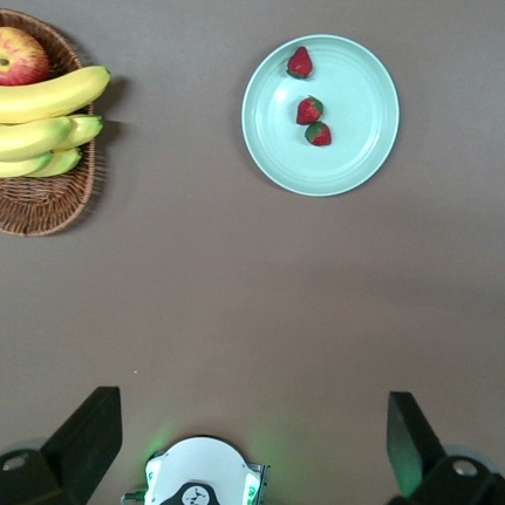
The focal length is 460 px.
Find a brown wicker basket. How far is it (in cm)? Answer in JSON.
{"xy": [18, 205], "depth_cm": 62.3}
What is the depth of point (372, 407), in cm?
72.0
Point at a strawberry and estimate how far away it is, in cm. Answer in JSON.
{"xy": [299, 65], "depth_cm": 55.2}
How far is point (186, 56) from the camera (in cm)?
58.0
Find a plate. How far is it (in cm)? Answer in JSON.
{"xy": [354, 87], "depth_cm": 58.5}
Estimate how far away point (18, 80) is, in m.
0.522
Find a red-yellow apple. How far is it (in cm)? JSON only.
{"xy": [11, 57], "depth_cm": 51.4}
